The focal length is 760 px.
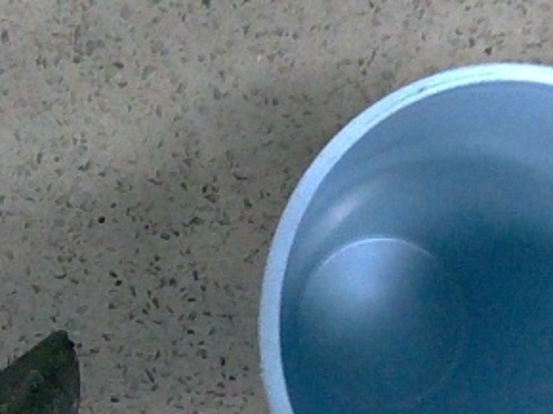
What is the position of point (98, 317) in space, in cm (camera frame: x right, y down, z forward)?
(-4.8, 3.0, 20.6)

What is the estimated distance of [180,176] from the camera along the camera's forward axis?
213 millimetres

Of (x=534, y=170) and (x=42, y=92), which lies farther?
(x=42, y=92)

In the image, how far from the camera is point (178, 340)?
20.6 cm

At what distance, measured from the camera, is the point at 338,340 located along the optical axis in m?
0.205

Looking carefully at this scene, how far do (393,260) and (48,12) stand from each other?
119 mm

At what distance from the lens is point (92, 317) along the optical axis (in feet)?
0.677

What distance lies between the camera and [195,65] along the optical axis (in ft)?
0.714

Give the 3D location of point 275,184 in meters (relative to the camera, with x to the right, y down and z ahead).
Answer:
(0.000, -0.006, 0.214)

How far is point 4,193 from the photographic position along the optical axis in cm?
21.0

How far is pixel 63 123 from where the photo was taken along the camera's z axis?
0.701 ft

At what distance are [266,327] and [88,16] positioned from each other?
14.2 centimetres

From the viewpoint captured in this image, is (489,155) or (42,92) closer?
(489,155)

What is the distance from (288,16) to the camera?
22.1cm

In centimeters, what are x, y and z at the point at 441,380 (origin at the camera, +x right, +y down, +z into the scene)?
(4.5, 4.7, 20.4)

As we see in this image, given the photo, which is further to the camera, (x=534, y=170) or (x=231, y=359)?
(x=231, y=359)

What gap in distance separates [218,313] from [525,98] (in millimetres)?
118

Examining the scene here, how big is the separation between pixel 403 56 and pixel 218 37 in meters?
0.054

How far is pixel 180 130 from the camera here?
0.704 ft

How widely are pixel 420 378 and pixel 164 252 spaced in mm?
78

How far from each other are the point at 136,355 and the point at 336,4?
0.114 m
